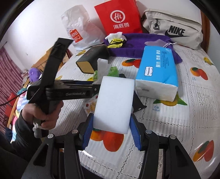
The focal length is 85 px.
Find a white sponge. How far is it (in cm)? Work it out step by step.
Location: (115, 104)
Opposite edges: (97, 100), (132, 108)
Apparent size = √((132 - 97)² + (108 - 100)²) = 36 px
True size ≈ 5.3 cm
Distance from the camera = focal length · true size / apparent size = 85 · 5.3 / 36 = 12.5 cm
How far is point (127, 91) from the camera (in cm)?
12.3
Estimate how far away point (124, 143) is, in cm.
14.2
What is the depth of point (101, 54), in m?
0.29
